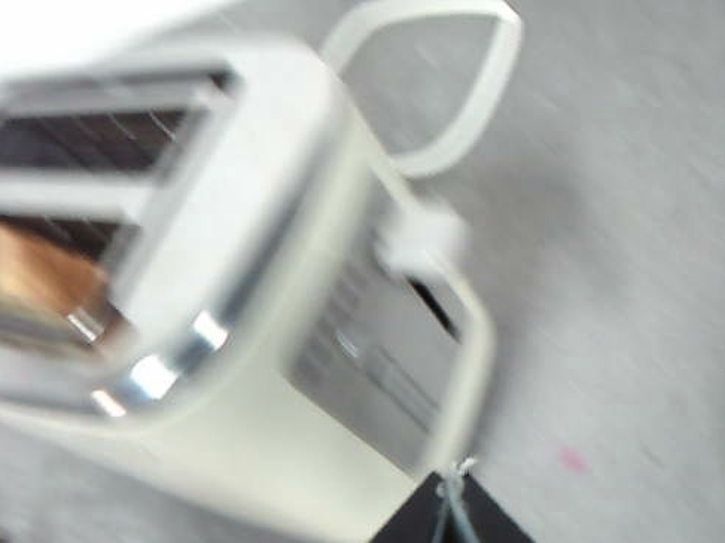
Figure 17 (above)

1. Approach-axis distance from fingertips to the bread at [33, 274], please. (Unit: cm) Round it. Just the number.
9
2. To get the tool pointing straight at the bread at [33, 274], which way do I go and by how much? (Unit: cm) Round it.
13 left, 2 up
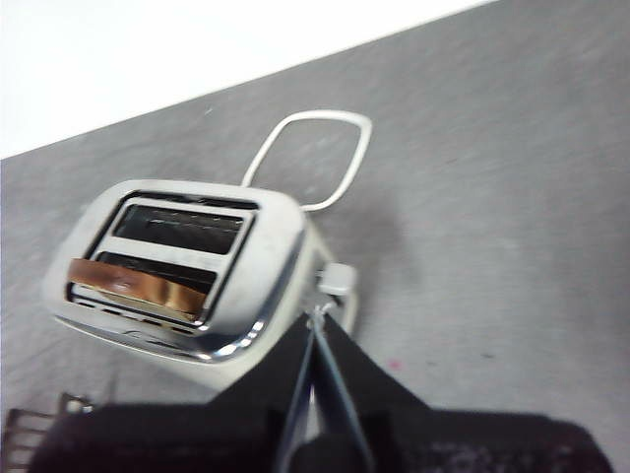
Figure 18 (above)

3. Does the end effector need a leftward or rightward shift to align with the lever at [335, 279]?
right
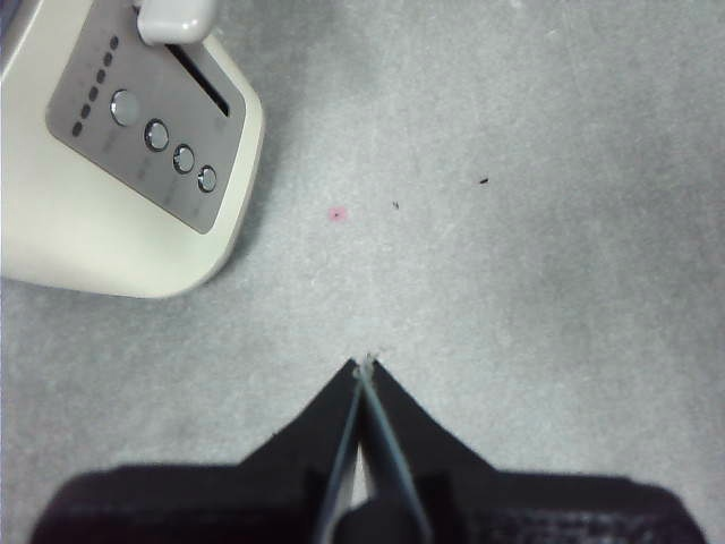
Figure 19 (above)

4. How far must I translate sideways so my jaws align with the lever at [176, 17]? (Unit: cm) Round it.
8 left
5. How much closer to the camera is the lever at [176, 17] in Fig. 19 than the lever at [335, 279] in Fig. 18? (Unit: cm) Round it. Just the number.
17
